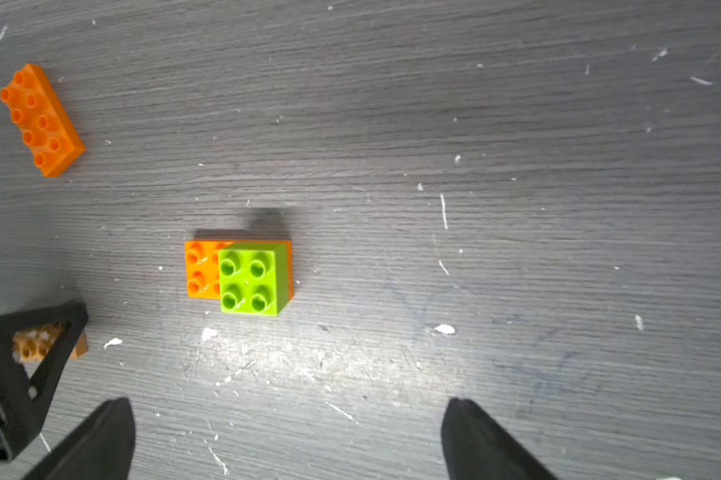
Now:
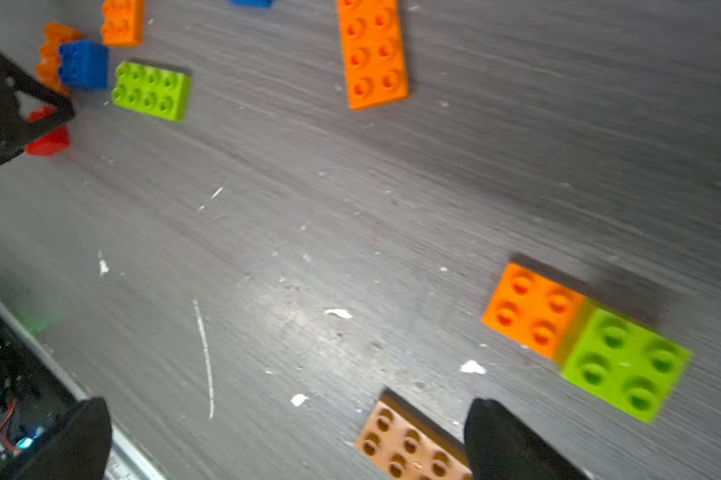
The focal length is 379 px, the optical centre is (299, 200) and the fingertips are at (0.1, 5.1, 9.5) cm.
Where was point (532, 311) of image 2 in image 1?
[210, 270]
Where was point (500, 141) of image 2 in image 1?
[152, 153]
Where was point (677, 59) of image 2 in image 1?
[220, 47]
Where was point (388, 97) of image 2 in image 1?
[63, 156]
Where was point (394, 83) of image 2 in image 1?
[59, 144]
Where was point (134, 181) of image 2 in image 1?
out of view
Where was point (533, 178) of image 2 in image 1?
[181, 170]
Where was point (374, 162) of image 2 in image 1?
[85, 208]
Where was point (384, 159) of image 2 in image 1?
[90, 203]
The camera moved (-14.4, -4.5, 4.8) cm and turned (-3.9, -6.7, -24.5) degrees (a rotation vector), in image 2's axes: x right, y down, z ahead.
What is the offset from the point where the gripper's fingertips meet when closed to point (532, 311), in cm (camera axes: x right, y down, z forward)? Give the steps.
Same point in image 1: (210, 270)
Lens distortion: small
With the camera's turn undone = (210, 270) rotated by (3.9, 6.7, 24.5) degrees = (240, 210)
Parallax in x = 240 − 532 = -292 px
Pixels from centre = 240 − 299 = -59 px
Depth = (focal length × move right − pixels from centre × move ahead) / parallax = (379 × (-14.4) − (-59) × 4.8) / (-292) = (-5457.6 − (-283.2)) / (-292) = -5174.4 / (-292) = 17.7 cm
Right of the camera ≈ 10.9 cm
Down from the camera ≈ 4.8 cm
From the fingertips = (right, down, depth) − fingertips = (10.9, 4.8, 17.7) − (0.1, 5.1, 9.5) = (10.8, -0.3, 8.2) cm
Between the fingers? no
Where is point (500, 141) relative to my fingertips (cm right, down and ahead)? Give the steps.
Same point in image 1: (152, 153)
Lens distortion: small
With the camera's turn undone = (152, 153) rotated by (3.9, 6.7, 24.5) degrees = (235, 82)
Parallax in x = 235 − 500 = -265 px
Pixels from centre = 235 − 299 = -64 px
Depth = (focal length × move right − pixels from centre × move ahead) / parallax = (379 × (-14.4) − (-64) × 4.8) / (-265) = (-5457.6 − (-307.2)) / (-265) = -5150.4 / (-265) = 19.4 cm
Right of the camera ≈ 10.3 cm
Down from the camera ≈ -2.8 cm
From the fingertips = (right, down, depth) − fingertips = (10.3, -2.8, 19.4) − (0.1, 5.1, 9.5) = (10.2, -7.9, 9.9) cm
Between the fingers? no
